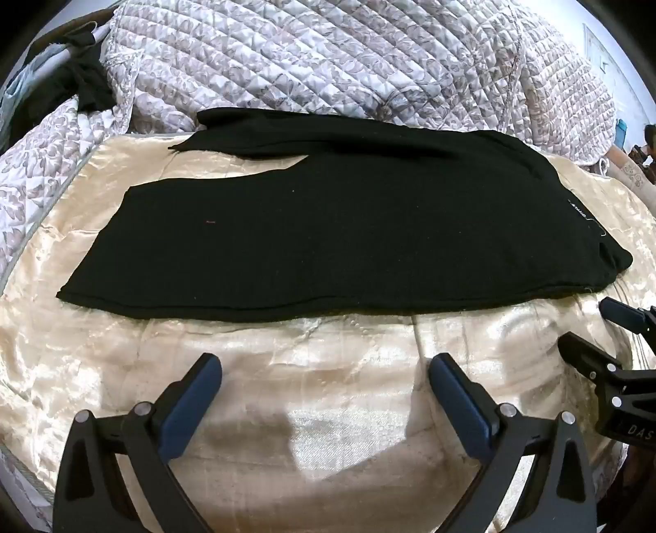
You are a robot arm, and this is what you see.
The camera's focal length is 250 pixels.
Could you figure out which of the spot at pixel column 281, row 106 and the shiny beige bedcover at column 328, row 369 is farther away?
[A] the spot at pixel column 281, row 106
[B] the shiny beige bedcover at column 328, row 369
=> A
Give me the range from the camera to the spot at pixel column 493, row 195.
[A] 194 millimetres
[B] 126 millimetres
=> A
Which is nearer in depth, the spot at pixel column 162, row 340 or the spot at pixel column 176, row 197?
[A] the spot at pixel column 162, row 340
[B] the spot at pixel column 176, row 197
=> A
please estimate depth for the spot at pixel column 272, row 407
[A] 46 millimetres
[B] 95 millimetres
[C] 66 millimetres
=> B
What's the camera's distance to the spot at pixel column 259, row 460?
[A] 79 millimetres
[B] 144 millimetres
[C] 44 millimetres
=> A
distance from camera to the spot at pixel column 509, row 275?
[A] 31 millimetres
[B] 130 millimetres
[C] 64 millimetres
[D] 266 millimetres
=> B
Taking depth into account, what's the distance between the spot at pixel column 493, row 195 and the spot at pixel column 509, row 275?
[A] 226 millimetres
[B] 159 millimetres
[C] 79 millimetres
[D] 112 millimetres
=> D
